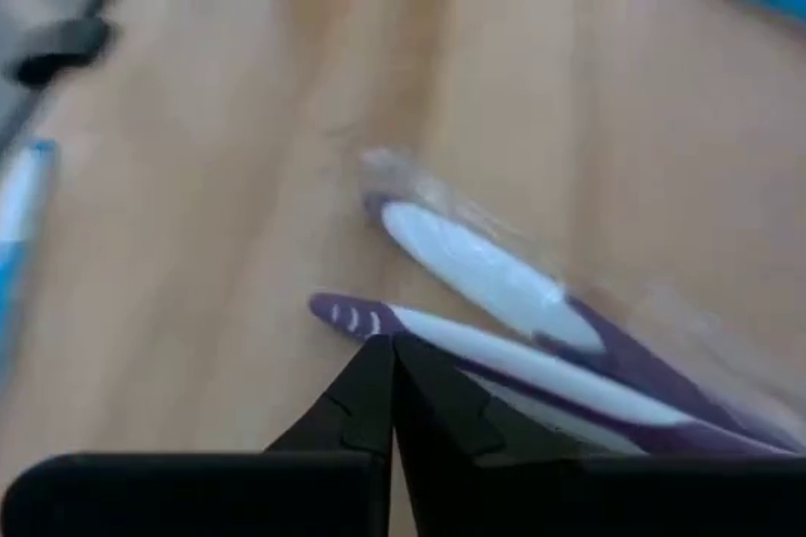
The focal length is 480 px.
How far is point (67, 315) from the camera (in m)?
0.154
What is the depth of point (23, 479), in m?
0.035
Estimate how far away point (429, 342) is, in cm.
10.8
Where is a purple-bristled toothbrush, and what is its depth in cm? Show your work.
Position in the image: (487, 275)
Edges: (365, 198), (740, 434)
Span in the image = √((740 - 365)² + (434 - 198)²) = 443 px
Real span ≈ 9.9 cm
Depth = focal length × real span / span in the image = 480 × 9.9 / 443 = 10.7 cm
